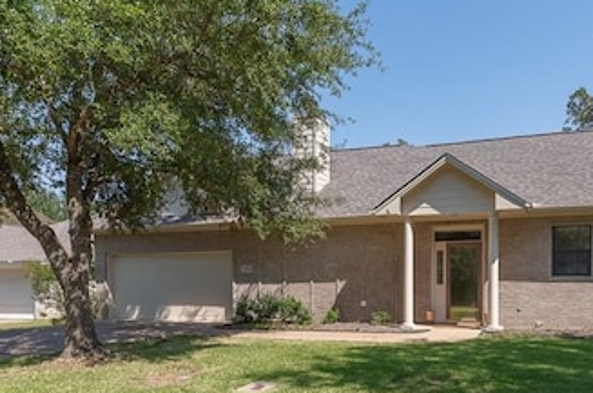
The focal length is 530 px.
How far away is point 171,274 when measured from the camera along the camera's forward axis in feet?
63.4

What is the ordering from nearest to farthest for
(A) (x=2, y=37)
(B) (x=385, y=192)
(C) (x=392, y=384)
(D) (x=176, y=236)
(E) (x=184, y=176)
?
(C) (x=392, y=384)
(A) (x=2, y=37)
(E) (x=184, y=176)
(B) (x=385, y=192)
(D) (x=176, y=236)

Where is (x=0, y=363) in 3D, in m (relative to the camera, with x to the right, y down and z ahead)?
(-5.21, 3.10, 10.67)

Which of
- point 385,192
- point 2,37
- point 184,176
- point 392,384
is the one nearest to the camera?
point 392,384

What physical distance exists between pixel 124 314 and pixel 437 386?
51.2 feet

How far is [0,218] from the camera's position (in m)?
13.8

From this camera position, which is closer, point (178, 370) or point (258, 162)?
point (178, 370)

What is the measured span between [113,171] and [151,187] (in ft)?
3.01

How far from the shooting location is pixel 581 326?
1219 cm

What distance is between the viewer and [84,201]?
427 inches

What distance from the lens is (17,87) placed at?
9.53m

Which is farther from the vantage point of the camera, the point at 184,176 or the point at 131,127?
the point at 184,176

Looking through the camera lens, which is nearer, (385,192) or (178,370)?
(178,370)

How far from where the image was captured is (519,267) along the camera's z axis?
43.8ft

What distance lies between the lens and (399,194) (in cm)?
1390

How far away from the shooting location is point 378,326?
1401 centimetres

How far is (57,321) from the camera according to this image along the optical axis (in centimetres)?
2078

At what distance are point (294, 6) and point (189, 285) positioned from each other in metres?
12.2

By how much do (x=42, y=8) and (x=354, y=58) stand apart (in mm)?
5075

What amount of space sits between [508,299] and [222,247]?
30.7 ft

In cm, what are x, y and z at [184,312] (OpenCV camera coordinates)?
(-368, 403, 1895)

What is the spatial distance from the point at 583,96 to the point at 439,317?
3279 centimetres

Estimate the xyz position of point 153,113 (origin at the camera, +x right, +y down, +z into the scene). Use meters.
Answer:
(-1.87, -1.09, 8.16)
